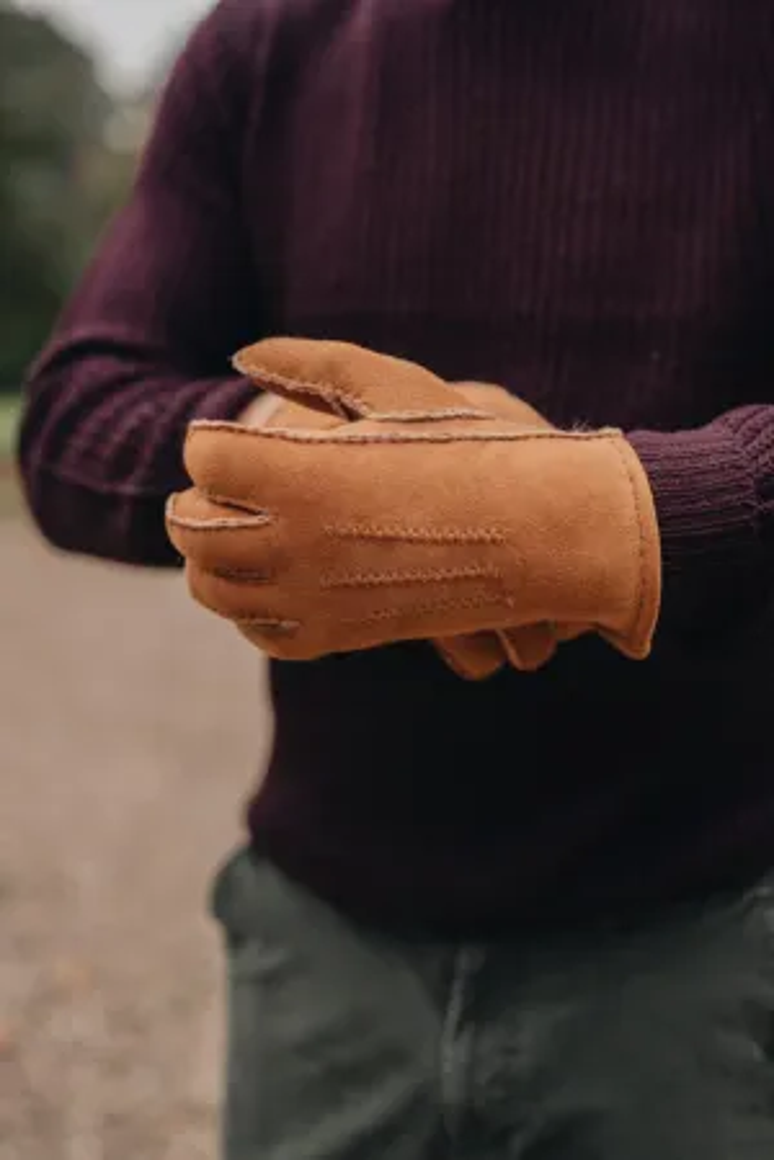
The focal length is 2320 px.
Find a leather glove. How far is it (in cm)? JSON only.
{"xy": [411, 516], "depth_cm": 89.5}
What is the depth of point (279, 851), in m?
1.162
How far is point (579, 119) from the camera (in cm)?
106.2
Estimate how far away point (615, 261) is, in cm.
106.3
